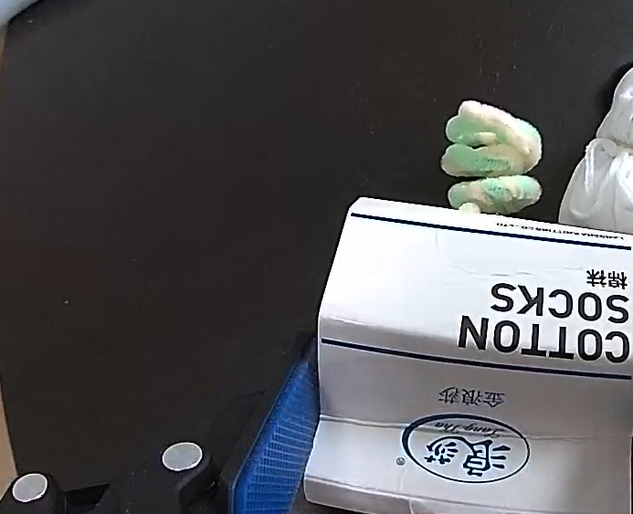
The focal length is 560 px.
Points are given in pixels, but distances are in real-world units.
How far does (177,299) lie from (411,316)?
0.126 meters

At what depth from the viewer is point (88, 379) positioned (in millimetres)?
206

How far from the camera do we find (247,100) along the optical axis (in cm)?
24.1

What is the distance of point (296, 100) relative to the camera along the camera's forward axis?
235 mm

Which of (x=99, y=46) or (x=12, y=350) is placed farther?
(x=99, y=46)

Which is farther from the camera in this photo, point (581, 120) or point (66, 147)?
point (66, 147)

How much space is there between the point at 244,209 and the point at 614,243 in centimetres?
14.5

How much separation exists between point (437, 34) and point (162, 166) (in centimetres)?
13.5

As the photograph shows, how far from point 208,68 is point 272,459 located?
20.9 cm

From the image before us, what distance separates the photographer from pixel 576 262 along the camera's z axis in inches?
4.13

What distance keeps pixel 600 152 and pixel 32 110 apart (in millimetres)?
281

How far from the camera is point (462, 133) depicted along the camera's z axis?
179mm

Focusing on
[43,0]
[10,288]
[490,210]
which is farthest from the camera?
[43,0]

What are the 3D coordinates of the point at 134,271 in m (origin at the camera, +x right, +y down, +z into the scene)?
(-0.074, 0.007, 0.219)

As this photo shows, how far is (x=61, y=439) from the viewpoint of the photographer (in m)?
0.198

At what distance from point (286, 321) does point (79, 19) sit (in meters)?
0.238

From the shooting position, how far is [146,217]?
0.749 feet

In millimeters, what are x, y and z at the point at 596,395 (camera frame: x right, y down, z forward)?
(52, 28, 96)

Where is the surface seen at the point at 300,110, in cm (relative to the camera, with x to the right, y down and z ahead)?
(-0.8, -6.1, 23.2)

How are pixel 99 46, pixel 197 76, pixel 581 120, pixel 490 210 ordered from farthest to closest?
pixel 99 46 → pixel 197 76 → pixel 581 120 → pixel 490 210

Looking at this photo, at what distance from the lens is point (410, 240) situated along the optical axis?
0.115 m

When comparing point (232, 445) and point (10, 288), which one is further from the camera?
point (10, 288)

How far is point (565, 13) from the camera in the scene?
0.225 meters
